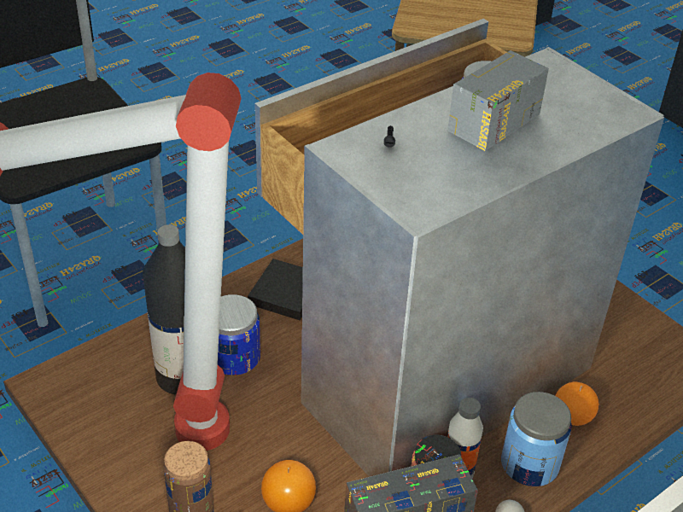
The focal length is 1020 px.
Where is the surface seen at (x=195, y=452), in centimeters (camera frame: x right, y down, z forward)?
(-19.9, 27.0, 139.7)

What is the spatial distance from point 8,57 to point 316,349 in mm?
1611

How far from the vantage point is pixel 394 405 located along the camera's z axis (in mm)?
1387

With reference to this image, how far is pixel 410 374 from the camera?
53.28 inches

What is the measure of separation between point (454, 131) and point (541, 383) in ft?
1.657

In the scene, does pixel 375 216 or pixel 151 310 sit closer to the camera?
pixel 375 216

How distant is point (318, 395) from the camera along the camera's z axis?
158.3cm

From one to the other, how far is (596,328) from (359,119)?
51.9cm

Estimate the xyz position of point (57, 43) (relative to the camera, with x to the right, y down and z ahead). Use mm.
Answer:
(-773, -580, 2776)

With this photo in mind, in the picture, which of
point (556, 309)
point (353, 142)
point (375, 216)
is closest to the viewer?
point (375, 216)

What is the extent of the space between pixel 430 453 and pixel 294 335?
0.403m

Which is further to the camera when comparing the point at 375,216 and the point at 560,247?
the point at 560,247

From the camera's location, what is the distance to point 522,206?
1.291 m

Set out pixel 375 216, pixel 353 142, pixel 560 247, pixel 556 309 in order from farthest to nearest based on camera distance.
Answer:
pixel 556 309
pixel 560 247
pixel 353 142
pixel 375 216

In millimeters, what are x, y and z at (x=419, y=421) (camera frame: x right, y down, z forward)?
(111, 236, 1448)

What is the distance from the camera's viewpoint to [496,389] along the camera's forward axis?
154.5 centimetres

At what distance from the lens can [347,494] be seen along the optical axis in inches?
51.65

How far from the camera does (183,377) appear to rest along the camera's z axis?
150.0cm

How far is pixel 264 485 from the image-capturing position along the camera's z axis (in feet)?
4.802

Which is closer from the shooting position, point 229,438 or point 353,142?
point 353,142

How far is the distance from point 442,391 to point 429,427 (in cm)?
7.0

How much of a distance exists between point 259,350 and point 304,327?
0.198 meters

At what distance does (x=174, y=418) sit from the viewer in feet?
5.171
